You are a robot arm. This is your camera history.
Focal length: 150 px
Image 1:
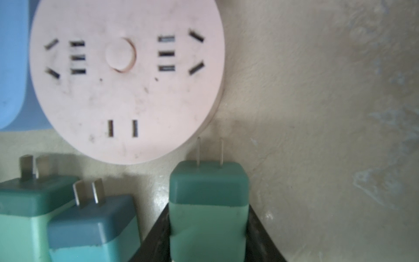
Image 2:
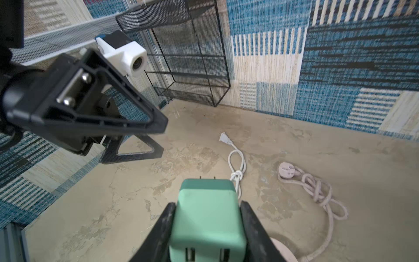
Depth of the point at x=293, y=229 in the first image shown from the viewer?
Approx. 9.6 cm.
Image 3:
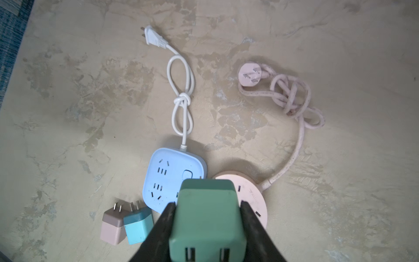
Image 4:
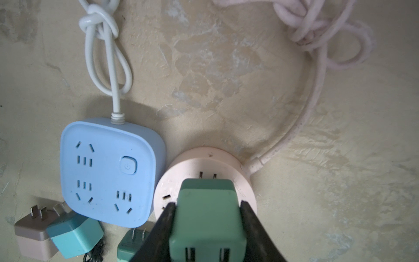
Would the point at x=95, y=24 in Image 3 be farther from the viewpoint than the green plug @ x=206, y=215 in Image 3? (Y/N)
Y.
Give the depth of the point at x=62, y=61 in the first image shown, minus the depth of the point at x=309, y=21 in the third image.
-16.7 cm.
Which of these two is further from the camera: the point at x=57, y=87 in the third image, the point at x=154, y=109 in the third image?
The point at x=57, y=87 in the third image.
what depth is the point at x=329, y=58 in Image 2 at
Approx. 37.5 cm.
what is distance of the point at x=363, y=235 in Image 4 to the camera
Approx. 16.2 cm.
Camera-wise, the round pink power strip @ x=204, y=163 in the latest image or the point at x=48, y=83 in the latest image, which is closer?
The round pink power strip @ x=204, y=163 in the latest image.
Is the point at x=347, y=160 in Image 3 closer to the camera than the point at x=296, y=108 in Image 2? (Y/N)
Y.
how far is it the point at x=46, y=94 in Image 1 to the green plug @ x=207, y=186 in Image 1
Approx. 9.3 cm.
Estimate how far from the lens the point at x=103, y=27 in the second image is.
Approx. 52.2 cm.
